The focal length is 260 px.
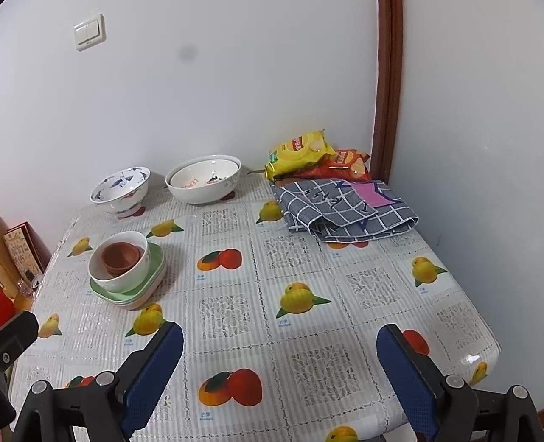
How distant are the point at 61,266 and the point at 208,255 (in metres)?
0.40

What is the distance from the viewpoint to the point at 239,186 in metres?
0.69

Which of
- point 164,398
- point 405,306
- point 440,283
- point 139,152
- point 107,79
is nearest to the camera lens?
point 164,398

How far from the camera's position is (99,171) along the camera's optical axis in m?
0.67

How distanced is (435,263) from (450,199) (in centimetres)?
20.9

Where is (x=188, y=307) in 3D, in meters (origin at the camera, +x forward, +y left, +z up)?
(0.387, 0.135, -0.136)

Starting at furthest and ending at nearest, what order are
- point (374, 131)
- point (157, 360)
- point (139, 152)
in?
point (374, 131) > point (139, 152) > point (157, 360)

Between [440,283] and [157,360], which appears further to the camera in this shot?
[440,283]

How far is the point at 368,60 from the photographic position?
630mm

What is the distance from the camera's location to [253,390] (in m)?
0.28

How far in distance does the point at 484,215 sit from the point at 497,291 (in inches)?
6.55

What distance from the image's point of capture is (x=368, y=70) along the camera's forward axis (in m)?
0.65

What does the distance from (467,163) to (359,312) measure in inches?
16.41

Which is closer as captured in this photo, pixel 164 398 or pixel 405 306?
pixel 164 398

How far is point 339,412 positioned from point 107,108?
83.9cm

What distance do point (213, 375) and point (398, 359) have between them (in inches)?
11.37

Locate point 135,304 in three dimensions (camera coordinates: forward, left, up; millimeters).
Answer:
(370, 225, -129)

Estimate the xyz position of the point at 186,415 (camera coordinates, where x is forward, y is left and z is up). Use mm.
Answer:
(247, 110, -238)

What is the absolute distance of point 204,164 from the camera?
70.9 centimetres

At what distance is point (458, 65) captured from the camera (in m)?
0.39

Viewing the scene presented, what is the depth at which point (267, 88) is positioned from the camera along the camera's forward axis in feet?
2.14

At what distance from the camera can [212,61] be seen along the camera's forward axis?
58.1 centimetres

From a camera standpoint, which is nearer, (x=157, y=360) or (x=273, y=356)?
(x=157, y=360)
